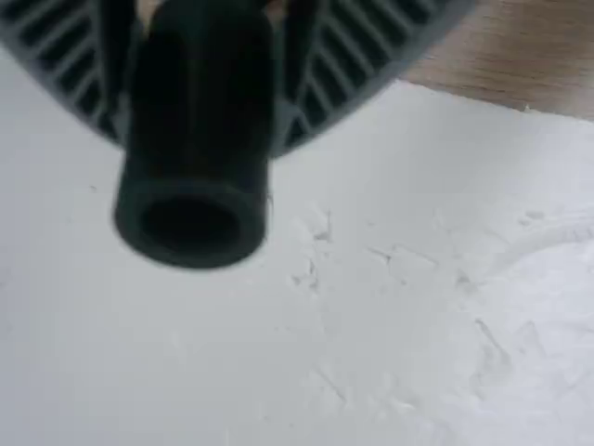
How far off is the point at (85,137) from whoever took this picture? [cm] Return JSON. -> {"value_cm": 21.5}
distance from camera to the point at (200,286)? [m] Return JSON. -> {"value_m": 0.237}
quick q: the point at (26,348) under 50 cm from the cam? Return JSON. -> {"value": true}
